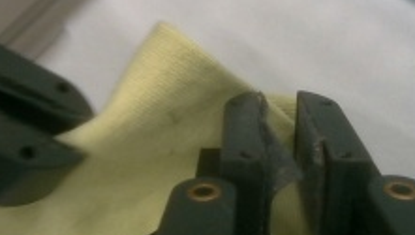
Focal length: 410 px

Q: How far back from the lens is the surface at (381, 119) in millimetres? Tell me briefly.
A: 122 mm or so.
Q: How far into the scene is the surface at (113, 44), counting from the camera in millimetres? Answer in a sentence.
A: That's 155 mm.
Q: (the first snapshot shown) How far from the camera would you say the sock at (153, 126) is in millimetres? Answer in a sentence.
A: Its depth is about 87 mm.
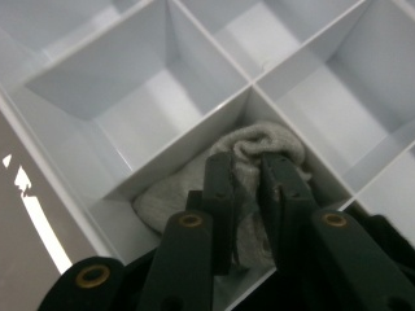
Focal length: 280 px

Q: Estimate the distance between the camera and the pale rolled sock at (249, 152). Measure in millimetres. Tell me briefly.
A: Close to 98 mm.
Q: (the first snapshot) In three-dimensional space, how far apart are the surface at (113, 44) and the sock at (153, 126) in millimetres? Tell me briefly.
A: Close to 78 mm.
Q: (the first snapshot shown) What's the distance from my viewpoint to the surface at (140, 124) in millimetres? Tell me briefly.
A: Around 85 mm.
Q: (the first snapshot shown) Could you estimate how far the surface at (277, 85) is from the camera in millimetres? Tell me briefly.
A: Approximately 134 mm.
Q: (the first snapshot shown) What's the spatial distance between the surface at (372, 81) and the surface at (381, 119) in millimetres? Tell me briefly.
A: Best guess: 13 mm.
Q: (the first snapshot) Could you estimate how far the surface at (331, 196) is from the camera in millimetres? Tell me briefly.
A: 72 mm, roughly.
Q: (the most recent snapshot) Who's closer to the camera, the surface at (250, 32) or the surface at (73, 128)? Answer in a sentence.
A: The surface at (73, 128) is closer to the camera.
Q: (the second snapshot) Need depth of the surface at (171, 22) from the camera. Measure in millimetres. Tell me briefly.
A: 149 mm, roughly.
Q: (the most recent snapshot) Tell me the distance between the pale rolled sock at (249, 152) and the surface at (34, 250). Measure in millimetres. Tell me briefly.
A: Straight line: 138 mm.
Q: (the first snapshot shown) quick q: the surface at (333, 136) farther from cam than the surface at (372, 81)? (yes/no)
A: No.
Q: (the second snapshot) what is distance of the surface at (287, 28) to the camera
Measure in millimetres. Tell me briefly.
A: 186 mm, roughly.
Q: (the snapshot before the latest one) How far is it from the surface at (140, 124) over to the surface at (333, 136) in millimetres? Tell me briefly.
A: Around 39 mm, point to point.
